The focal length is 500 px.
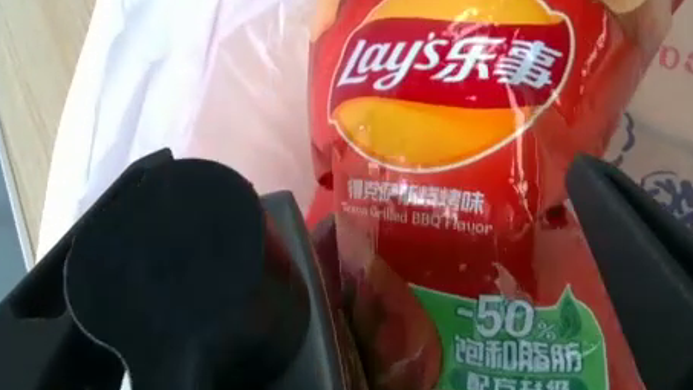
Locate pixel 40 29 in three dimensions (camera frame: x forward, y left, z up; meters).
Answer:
(0.367, 0.229, 0.124)

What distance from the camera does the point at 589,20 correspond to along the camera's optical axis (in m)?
0.144

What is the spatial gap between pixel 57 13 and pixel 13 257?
1107 millimetres

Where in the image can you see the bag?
(159,71)

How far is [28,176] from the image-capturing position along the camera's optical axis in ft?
0.925

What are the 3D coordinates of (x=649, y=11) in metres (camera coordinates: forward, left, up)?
(0.148, -0.090, 0.054)

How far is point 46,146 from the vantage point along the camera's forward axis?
0.964ft

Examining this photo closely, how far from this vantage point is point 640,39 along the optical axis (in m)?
0.146

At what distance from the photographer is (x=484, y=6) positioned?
0.151 m

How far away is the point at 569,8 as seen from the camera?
0.146 meters

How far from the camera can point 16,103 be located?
1.046ft

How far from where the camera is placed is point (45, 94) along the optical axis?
1.056 feet

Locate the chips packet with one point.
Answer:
(448, 71)

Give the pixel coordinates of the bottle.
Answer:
(188,285)
